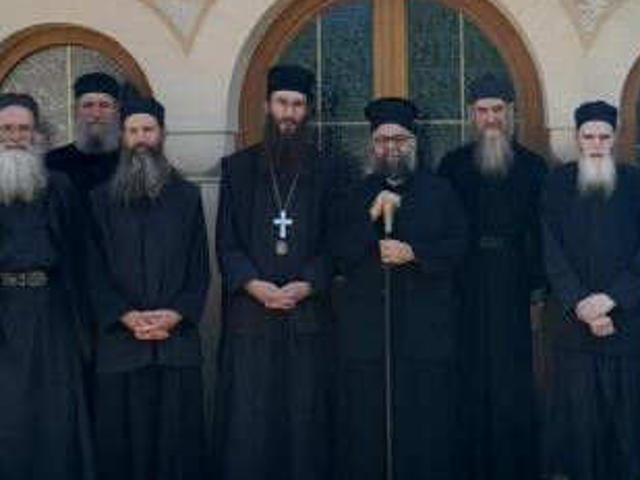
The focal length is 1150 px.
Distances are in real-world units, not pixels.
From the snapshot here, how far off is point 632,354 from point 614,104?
1.29m

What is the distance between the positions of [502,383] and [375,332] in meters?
0.75

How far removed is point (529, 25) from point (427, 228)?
1239 mm

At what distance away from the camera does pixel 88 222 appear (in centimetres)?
561

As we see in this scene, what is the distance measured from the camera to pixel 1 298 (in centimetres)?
547

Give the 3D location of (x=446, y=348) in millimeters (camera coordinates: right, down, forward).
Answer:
(603, 515, 5448)

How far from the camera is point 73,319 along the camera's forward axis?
18.1 feet

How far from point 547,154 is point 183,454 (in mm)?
2372

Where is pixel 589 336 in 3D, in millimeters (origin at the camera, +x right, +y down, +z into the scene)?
(1304, 466, 5487)

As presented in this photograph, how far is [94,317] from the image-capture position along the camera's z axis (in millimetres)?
5571

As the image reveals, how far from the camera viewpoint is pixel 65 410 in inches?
216

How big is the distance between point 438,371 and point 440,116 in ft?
4.82

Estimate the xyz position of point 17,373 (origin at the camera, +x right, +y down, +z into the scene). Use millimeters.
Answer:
(-1370, 605, 5444)

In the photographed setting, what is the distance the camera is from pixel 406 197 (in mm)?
5548

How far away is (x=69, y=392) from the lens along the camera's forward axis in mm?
5481

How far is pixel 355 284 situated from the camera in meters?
5.58

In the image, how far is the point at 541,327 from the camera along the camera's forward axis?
6069 millimetres

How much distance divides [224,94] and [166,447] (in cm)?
182
